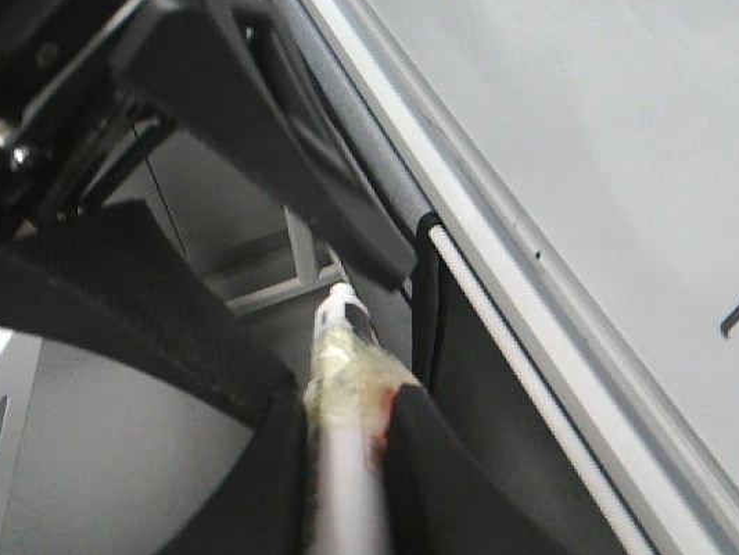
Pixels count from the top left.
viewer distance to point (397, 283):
0.155 m
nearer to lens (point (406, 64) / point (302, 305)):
Point (406, 64)
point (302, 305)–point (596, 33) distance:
1.095 m
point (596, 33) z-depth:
0.220 m
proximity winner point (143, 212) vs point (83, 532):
Point (143, 212)
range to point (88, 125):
0.152 m
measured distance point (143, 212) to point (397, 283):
0.063 m
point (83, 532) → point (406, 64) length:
0.984 m
